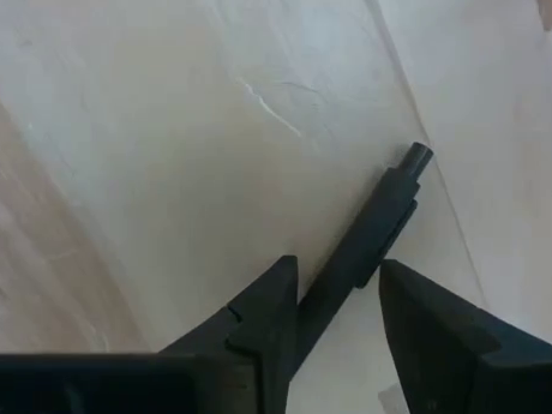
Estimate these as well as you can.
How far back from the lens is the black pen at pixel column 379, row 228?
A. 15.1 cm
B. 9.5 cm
B

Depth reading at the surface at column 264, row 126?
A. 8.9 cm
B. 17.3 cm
A

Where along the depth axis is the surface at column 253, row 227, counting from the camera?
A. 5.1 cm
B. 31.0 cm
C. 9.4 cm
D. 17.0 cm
C

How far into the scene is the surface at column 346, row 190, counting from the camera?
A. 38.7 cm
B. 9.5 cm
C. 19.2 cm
B

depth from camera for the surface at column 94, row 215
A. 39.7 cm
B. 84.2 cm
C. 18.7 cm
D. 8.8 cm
D

